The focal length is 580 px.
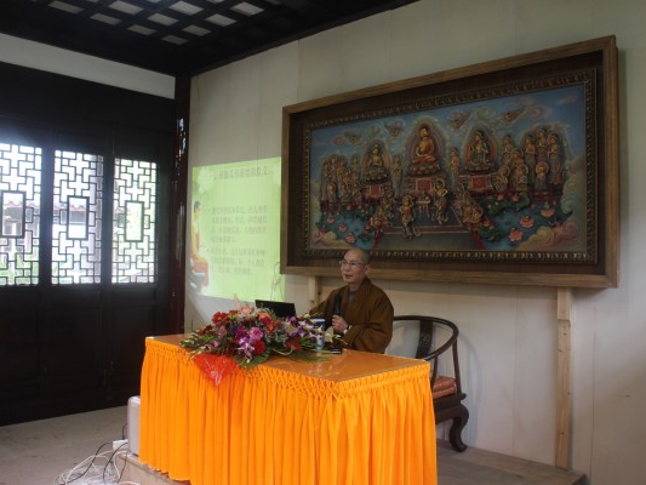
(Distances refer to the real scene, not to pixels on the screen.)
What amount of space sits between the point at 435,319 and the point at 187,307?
9.74 ft

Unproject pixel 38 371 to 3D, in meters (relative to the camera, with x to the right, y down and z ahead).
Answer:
(-2.38, 1.08, 4.94)

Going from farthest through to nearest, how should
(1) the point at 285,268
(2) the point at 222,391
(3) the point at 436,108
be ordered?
(1) the point at 285,268 → (3) the point at 436,108 → (2) the point at 222,391

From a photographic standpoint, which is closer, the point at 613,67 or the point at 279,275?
the point at 613,67

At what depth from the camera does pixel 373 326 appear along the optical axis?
11.1ft

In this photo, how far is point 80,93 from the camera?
17.2 feet

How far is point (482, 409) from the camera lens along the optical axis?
143 inches

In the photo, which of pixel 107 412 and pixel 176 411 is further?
pixel 107 412

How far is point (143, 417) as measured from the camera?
337 centimetres

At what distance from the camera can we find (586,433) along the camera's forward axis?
3.19m

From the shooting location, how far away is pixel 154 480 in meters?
3.21

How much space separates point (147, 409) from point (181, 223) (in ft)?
9.39

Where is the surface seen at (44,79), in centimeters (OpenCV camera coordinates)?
(-237, -139, 502)

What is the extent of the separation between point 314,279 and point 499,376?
1.64m

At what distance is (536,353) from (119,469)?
8.54ft

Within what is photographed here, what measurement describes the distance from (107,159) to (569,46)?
4032 millimetres

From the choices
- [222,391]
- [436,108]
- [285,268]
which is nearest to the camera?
[222,391]

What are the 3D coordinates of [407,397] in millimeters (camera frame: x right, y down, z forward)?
(373, 678, 2541)

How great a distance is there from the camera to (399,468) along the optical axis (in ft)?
8.03

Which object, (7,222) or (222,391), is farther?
(7,222)

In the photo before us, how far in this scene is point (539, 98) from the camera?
3331 mm

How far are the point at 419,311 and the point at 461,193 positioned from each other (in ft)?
2.87

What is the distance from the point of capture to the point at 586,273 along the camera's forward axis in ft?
10.2
